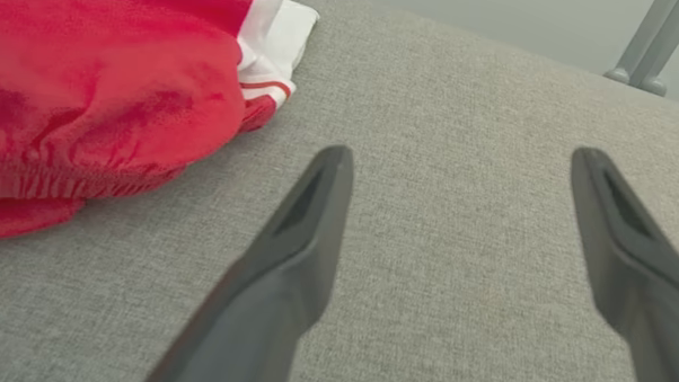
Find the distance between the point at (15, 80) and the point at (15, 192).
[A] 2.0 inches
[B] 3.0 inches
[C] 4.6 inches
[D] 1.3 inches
[D] 1.3 inches
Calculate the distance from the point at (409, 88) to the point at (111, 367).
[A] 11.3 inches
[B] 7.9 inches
[B] 7.9 inches
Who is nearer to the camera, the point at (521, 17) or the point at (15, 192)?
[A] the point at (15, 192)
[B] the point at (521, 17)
[A] the point at (15, 192)
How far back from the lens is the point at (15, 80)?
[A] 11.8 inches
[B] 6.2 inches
[B] 6.2 inches
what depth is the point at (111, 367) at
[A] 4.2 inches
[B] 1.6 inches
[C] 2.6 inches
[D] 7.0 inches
[D] 7.0 inches
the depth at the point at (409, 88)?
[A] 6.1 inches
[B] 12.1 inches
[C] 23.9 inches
[B] 12.1 inches
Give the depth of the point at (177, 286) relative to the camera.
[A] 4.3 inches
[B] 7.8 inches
[B] 7.8 inches
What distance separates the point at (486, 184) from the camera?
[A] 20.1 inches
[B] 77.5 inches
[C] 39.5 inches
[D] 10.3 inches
[D] 10.3 inches
